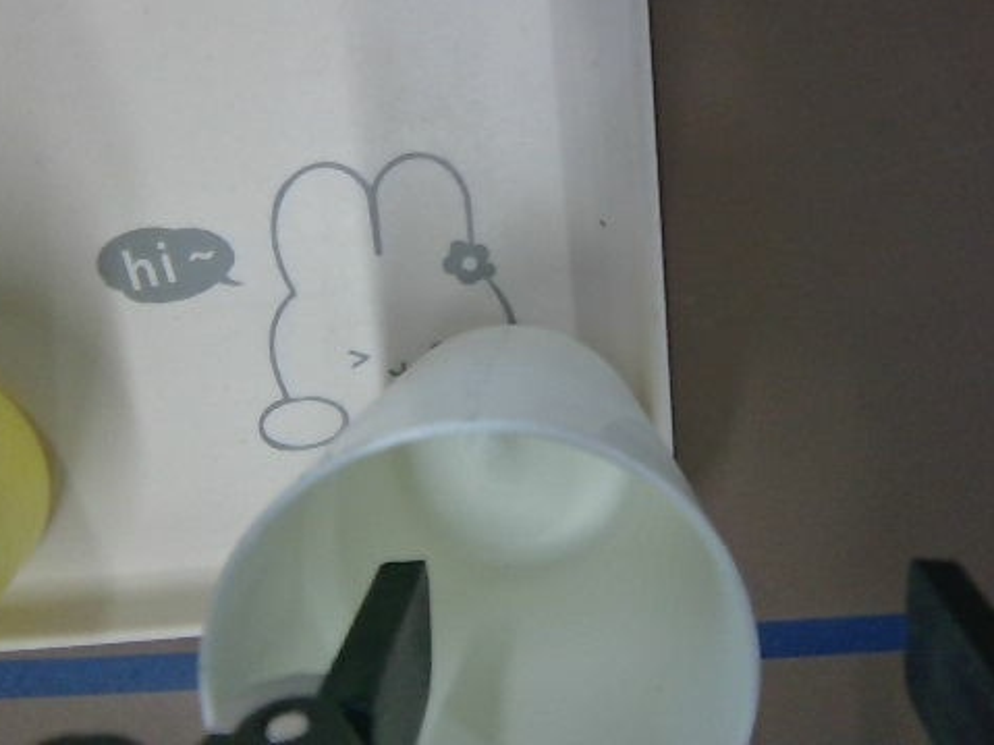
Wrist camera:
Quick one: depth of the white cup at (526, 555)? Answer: 220 mm
